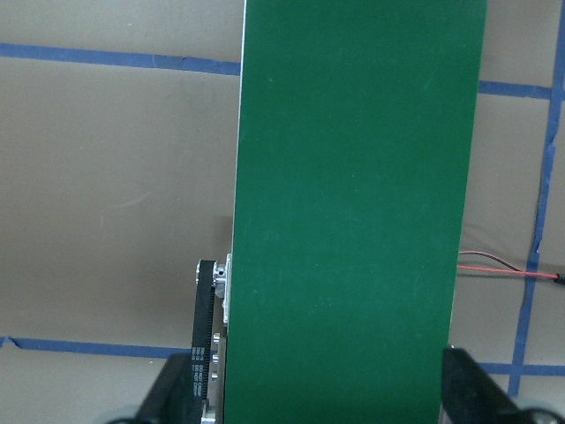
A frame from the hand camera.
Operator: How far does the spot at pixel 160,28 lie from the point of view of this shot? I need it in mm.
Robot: Approximately 317 millimetres.
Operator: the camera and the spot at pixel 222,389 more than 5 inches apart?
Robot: yep
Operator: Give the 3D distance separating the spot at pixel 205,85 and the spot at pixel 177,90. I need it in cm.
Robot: 2.2 centimetres or so.
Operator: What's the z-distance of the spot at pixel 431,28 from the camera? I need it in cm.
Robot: Maybe 25.2 centimetres.
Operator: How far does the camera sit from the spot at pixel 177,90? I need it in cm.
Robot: I'd estimate 32.3 centimetres.
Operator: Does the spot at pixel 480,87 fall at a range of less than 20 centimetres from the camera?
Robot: nope
